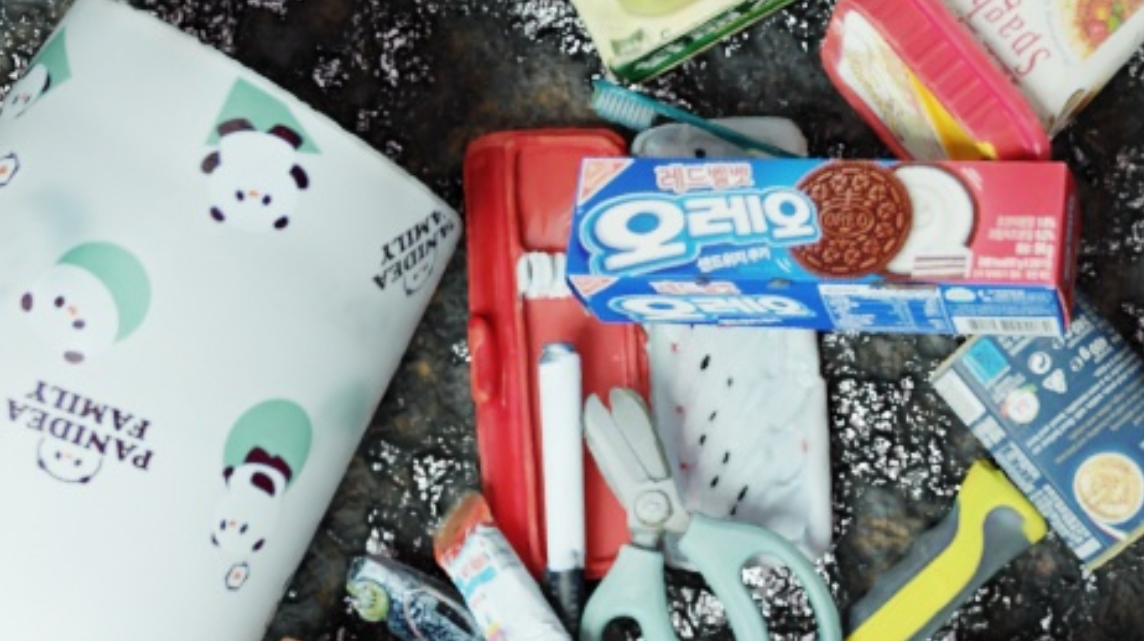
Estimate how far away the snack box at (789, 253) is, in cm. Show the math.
Edges: (568, 240), (1078, 247)
Real size ≈ 21.0 cm
Size in pixels = √((1078 - 568)² + (247 - 240)²) = 510 px
Focal length ≈ 2270 px
Distance from the camera = focal length · real size / size in pixels = 2270 · 21.0 / 510 = 93.5 cm
